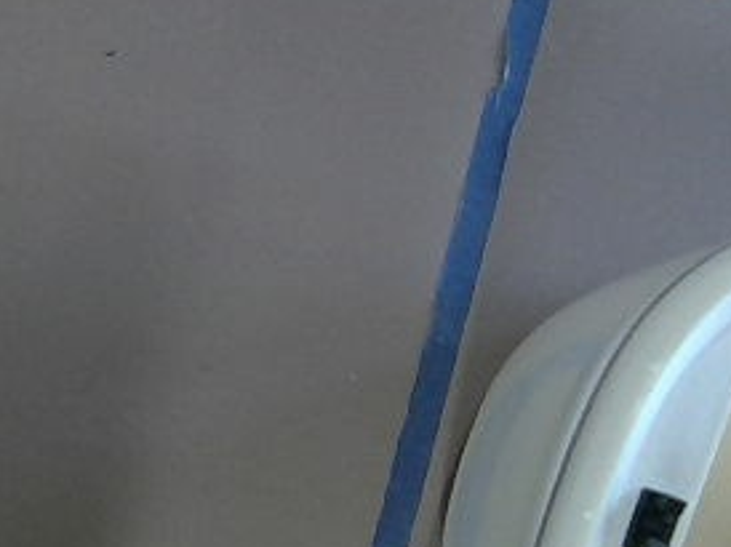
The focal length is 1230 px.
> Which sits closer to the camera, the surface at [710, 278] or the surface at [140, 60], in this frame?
The surface at [710, 278].
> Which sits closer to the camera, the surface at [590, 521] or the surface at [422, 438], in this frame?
The surface at [590, 521].
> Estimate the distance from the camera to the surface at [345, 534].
Around 34.9cm.
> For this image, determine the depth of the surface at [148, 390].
Around 34.6cm.
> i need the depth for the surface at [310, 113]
Around 35.4cm.
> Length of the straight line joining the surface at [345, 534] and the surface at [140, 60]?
Around 14.7cm.
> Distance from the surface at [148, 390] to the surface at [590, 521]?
Around 16.4cm.
